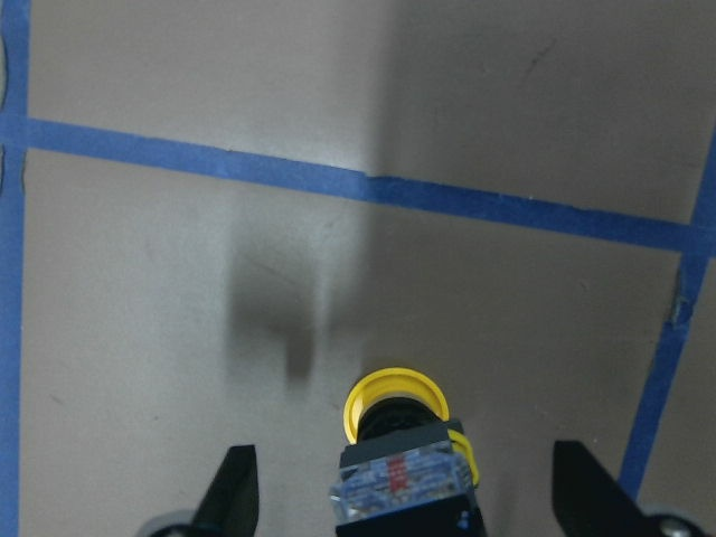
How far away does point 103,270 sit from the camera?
18.5 centimetres

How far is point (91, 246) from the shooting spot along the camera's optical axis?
18.4 centimetres

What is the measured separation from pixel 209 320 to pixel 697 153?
0.593 feet

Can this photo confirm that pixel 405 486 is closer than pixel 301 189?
Yes

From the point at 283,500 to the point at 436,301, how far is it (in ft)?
0.328

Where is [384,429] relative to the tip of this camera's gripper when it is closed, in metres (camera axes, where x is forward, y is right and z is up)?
(0.005, -0.005, 0.007)

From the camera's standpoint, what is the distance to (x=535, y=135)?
0.176 metres

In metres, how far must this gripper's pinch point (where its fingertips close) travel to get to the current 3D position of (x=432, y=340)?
0.046

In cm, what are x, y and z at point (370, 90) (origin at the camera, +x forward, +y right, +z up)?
(17.3, 0.3, 6.0)

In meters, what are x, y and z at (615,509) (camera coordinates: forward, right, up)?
(0.111, 0.055, -0.051)

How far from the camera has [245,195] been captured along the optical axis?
7.09 inches

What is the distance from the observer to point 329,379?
0.194 meters

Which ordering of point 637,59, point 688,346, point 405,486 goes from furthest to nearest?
point 688,346
point 637,59
point 405,486

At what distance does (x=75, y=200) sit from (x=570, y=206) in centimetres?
17.2

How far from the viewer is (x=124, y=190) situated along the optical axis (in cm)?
18.0

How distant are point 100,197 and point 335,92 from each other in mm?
89

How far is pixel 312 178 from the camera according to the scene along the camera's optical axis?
179 mm

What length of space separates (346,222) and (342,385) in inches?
2.42

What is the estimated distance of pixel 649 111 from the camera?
0.573ft

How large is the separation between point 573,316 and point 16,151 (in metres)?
0.204

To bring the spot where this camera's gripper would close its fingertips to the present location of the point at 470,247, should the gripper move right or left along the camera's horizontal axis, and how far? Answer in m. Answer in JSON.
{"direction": "right", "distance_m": 0.026}

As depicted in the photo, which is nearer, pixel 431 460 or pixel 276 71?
pixel 431 460

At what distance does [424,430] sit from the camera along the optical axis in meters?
0.154

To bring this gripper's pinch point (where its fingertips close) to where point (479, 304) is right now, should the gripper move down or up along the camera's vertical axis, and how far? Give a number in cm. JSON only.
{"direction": "up", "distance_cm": 4.5}

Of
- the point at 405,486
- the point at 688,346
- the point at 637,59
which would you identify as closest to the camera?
the point at 405,486

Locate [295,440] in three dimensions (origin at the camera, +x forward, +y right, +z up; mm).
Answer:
(200, -25, -65)

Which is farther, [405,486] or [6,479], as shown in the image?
[6,479]
